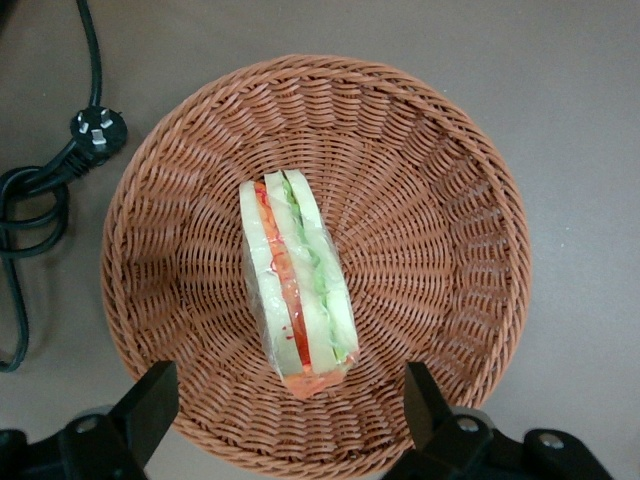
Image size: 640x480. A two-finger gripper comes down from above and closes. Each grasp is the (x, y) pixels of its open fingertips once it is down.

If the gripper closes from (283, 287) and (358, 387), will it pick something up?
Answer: No

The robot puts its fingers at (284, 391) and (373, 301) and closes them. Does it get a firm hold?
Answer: Yes

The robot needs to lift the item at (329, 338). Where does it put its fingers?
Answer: [[251, 334], [371, 301]]

